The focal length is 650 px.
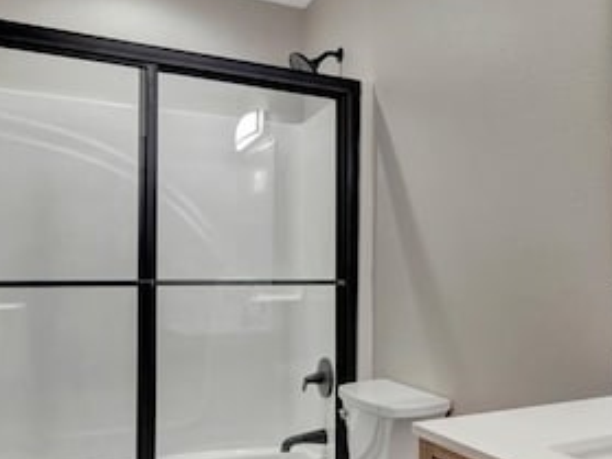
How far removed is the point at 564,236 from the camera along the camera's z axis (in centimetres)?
148

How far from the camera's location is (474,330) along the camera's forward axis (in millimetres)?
1803

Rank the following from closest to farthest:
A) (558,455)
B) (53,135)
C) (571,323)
(558,455)
(571,323)
(53,135)

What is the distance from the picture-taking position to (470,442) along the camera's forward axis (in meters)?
0.97

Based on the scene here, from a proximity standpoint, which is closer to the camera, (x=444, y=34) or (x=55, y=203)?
(x=444, y=34)

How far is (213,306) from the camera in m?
2.79

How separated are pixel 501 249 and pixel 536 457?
907 millimetres

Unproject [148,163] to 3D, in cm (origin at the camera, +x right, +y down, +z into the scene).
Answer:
(-50, -21, 242)

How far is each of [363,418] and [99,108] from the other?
1.56 meters

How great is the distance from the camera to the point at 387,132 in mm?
2455

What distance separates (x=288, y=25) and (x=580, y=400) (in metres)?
2.70

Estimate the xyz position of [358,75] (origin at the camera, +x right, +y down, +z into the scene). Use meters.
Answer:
(0.23, -0.61, 2.73)

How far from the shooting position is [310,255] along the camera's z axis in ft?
8.80

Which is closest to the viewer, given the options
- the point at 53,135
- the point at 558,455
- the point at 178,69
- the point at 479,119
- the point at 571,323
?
the point at 558,455

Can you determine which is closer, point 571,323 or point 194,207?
point 571,323

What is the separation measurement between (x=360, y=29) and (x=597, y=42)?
57.0 inches

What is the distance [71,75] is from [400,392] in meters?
1.69

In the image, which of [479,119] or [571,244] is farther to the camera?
[479,119]

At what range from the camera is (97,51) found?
2.34 metres

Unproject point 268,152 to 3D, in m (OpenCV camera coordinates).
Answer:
(-0.13, -0.31, 2.85)

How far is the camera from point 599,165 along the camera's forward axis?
4.54 ft

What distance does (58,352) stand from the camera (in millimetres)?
2806

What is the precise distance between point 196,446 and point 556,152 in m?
1.97
